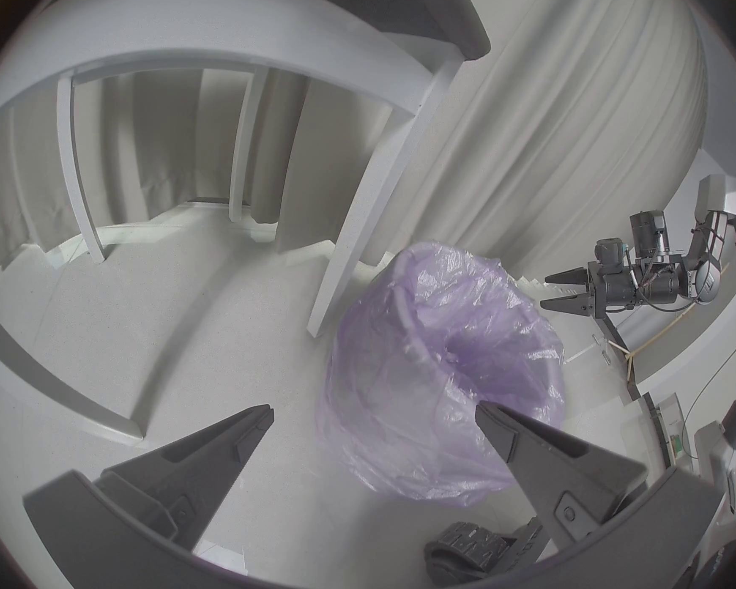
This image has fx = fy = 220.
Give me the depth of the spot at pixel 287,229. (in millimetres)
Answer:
420 millimetres
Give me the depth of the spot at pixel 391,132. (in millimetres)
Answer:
164 millimetres
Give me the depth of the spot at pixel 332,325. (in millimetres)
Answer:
428 millimetres
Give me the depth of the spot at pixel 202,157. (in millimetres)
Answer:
380 millimetres
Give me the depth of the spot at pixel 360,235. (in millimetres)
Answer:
236 millimetres
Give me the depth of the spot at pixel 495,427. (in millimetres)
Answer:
71 millimetres
